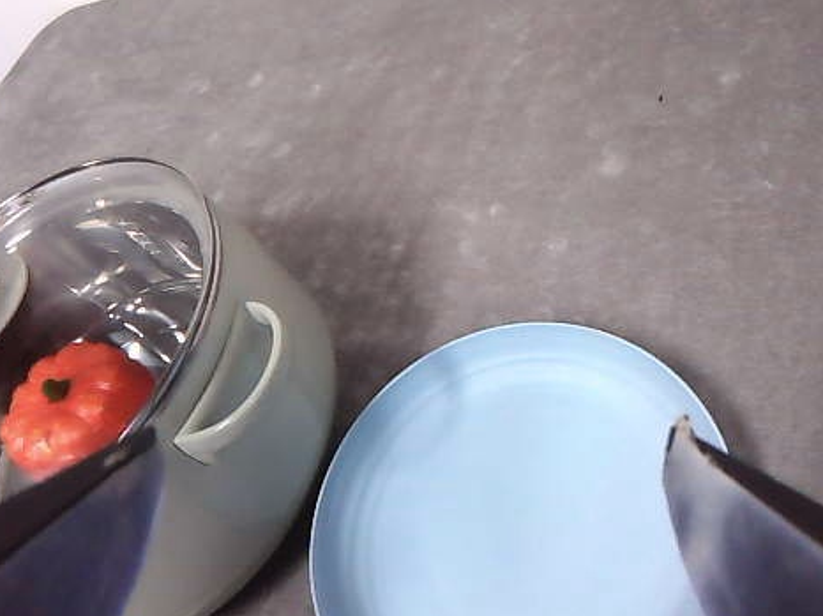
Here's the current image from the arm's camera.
Q: Find the lid in the image. Is the blue plate located at (493, 533) to the right or left of it?
A: right
Q: If I jog the gripper right, will it be heading toward the orange pumpkin? (Y/N)
A: N
Q: Would the gripper fingertips undershoot the lid given a forward move of 20 cm? (Y/N)
A: Y
Q: With respect to the picture, does the blue plate located at (493, 533) head down or up to reach the orange pumpkin?
A: up
Q: Looking at this image, if the gripper moves 50 cm forward, will the fingertips travel beyond the blue plate located at (493, 533)? (Y/N)
A: Y
